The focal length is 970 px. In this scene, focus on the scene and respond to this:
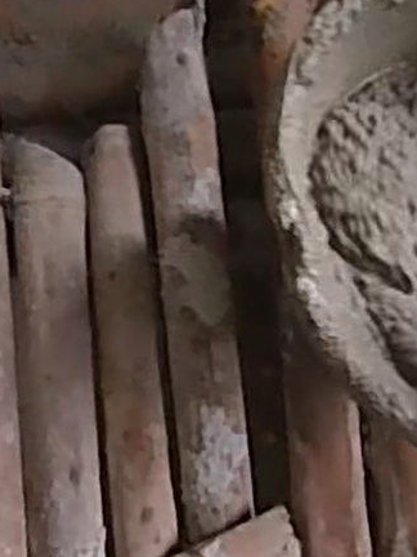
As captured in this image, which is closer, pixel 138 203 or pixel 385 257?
pixel 385 257

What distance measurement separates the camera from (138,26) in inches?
31.91

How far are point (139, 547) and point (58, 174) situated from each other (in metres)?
0.284

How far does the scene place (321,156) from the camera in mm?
600

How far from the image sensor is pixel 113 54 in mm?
814

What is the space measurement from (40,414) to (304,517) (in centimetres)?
20.9

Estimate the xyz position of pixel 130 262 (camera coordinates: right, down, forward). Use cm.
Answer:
(-6.0, -1.2, 74.1)

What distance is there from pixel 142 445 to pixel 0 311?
5.84 inches

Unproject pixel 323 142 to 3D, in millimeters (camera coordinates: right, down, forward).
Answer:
(70, -83, 603)

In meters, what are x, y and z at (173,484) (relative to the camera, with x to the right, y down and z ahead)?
(-0.027, 0.153, 0.723)

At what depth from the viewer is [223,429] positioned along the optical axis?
0.710 metres

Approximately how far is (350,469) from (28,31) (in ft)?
1.448

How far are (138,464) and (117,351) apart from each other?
0.086 metres

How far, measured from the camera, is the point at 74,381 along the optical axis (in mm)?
727

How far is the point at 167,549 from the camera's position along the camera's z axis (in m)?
0.709

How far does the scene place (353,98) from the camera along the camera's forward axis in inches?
24.68

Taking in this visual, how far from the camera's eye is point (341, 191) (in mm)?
583

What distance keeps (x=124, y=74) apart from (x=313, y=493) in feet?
1.227

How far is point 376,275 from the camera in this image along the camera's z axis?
567 mm

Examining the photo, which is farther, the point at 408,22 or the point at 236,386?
the point at 236,386

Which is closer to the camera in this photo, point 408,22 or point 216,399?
point 408,22
